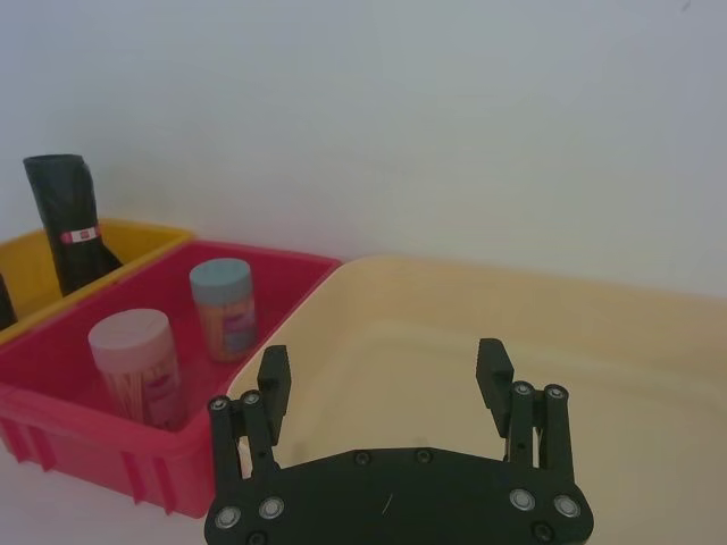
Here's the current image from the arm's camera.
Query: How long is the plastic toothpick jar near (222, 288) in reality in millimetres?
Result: About 88 mm, I think.
